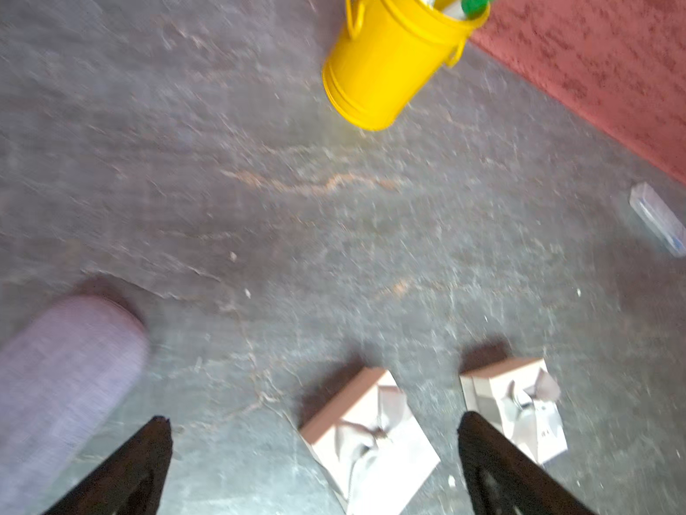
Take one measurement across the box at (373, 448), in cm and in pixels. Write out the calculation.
Actual size ~ 7.6 cm
Endpoints: (326, 476), (418, 422)
Apparent size = sqrt((418 - 326)**2 + (476 - 422)**2) = 107 px
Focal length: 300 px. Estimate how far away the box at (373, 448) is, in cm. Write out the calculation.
Depth = focal length * actual size / apparent size = 300 * 7.6 / 107 = 21.3 cm
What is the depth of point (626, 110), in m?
0.48
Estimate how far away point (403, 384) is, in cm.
26.1
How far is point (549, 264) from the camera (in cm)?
36.6
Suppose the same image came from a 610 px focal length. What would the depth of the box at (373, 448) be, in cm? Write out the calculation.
Depth = focal length * actual size / apparent size = 610 * 7.6 / 107 = 43.3 cm
